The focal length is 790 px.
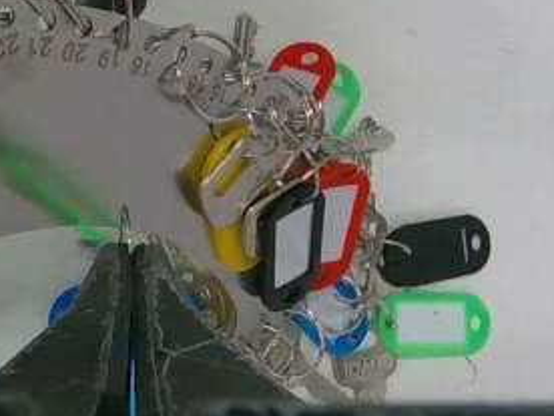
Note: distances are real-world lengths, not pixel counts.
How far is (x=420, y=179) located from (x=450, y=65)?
1.86 inches

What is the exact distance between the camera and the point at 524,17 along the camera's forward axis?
0.33 metres

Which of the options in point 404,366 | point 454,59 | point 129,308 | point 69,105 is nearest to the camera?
point 129,308

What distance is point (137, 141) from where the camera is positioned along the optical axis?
0.582ft

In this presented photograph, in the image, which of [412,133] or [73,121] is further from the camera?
[412,133]

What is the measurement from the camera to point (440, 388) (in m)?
0.29

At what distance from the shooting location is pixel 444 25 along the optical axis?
31.0 cm

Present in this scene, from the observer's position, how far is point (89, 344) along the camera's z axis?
9.3 cm

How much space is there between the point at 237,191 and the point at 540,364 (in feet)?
0.54

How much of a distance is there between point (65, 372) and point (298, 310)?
0.589ft

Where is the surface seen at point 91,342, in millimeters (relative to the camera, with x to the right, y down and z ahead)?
(-22, 16, 94)

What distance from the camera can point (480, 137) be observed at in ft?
1.02

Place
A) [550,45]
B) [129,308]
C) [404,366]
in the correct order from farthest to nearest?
[550,45]
[404,366]
[129,308]

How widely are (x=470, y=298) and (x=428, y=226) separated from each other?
3.2 cm

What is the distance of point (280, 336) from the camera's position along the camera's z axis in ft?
0.82

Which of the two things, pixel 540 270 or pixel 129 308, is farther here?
pixel 540 270

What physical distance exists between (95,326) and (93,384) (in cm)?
1.9

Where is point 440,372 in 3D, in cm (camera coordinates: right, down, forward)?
(5.6, 5.8, 29.2)

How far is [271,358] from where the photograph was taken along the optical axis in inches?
9.90

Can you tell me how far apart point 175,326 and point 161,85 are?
0.09 metres

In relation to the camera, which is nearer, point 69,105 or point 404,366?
point 69,105

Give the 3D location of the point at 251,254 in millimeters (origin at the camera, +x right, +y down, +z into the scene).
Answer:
(-8, 13, 221)

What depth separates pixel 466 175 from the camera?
1.006 ft
